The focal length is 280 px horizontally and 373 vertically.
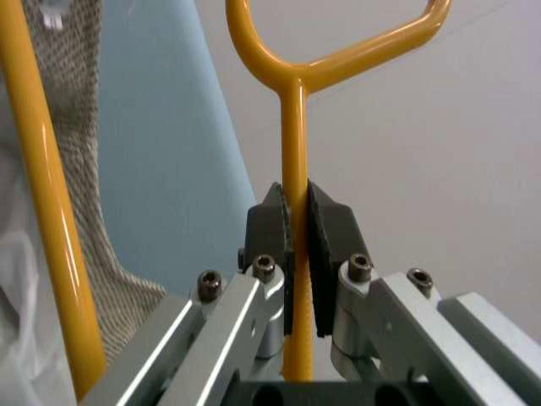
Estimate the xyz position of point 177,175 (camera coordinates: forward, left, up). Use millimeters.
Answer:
(551, 182, 44)

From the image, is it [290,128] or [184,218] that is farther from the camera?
[184,218]

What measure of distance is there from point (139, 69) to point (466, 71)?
73.2cm

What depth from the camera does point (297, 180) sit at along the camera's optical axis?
124mm

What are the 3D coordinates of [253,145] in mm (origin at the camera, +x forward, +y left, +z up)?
(717, 40, 115)

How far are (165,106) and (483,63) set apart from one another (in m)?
0.723

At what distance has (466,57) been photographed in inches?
24.95

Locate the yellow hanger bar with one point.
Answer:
(296,152)

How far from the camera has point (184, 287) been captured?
530 millimetres

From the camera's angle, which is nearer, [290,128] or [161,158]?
[290,128]

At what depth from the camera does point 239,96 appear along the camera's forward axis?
722 mm

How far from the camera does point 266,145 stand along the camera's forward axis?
0.718m

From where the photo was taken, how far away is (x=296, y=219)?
12.4cm

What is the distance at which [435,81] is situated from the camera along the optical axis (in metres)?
0.638

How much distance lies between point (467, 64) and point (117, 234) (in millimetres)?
815

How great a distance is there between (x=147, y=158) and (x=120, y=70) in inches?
5.79

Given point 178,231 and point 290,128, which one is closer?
point 290,128

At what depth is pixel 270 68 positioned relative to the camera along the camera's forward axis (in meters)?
0.129
